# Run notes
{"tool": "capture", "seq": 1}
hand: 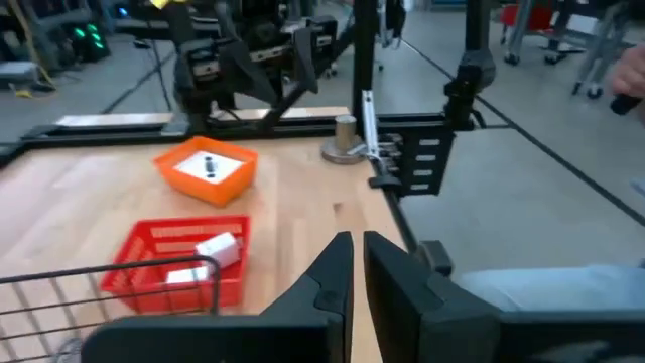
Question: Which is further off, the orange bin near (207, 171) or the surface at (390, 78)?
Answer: surface at (390, 78)

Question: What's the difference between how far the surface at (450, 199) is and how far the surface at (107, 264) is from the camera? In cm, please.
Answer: 155

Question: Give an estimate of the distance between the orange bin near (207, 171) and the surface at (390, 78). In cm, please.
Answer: 359

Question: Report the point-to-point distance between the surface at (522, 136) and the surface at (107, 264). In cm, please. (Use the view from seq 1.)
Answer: 302

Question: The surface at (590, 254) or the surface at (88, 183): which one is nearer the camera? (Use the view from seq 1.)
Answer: surface at (88, 183)

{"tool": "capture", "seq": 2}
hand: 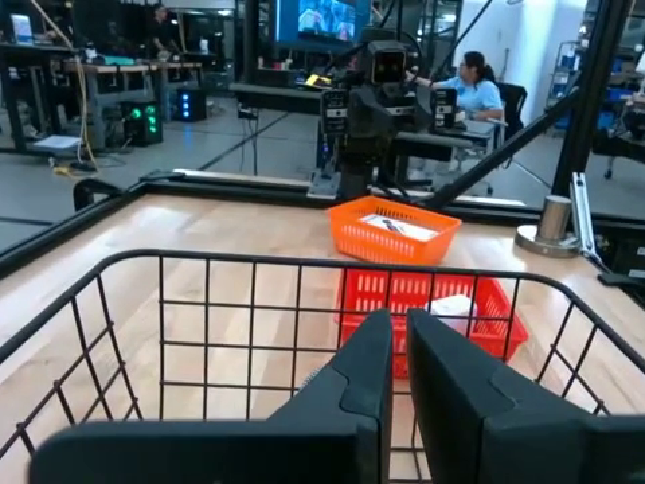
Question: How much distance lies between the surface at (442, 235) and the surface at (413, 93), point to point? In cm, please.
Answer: 20

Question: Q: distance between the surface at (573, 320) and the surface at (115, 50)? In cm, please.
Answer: 435

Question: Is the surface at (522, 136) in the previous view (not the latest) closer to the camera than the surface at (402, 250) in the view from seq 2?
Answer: no

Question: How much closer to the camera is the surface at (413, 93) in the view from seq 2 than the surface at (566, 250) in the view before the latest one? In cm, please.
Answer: 107

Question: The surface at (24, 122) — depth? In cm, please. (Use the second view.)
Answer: 368

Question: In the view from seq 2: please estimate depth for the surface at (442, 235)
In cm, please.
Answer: 54

